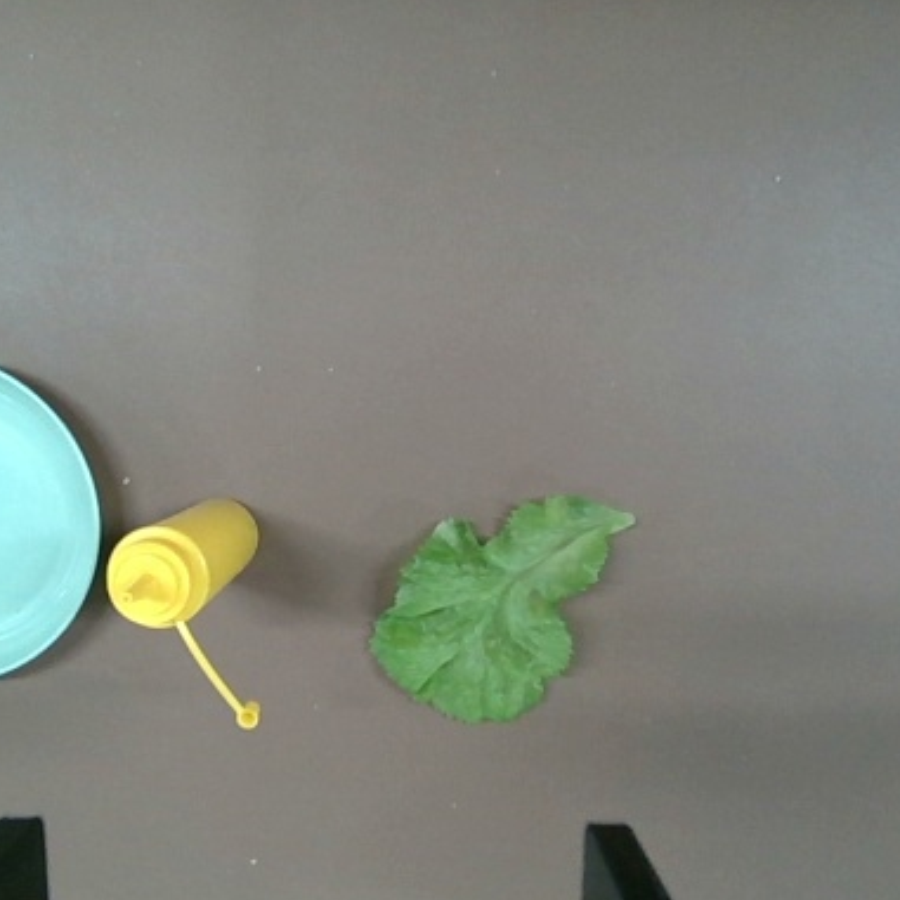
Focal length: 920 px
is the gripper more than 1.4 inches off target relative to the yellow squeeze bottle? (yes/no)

yes

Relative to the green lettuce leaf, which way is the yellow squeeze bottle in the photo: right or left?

left

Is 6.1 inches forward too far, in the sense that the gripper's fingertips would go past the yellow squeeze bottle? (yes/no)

no

